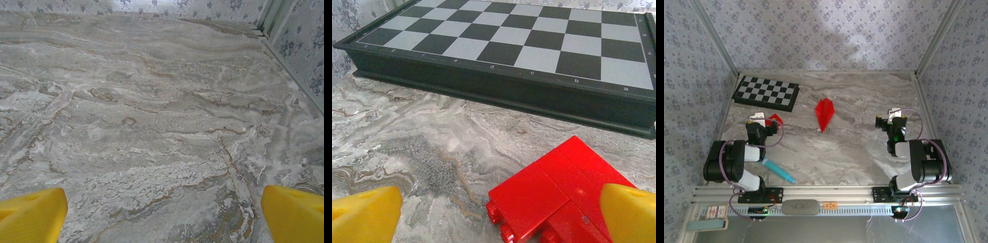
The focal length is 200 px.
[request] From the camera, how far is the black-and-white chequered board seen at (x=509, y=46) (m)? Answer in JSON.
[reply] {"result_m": 0.218}
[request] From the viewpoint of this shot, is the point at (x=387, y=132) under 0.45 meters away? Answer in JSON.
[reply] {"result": true}
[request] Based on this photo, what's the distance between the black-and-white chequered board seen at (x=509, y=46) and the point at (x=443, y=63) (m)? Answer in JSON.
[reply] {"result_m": 0.073}
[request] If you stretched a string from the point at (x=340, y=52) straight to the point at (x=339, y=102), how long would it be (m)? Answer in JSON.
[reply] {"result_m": 0.117}
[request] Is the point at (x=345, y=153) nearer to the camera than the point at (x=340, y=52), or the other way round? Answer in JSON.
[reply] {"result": "point at (x=345, y=153)"}
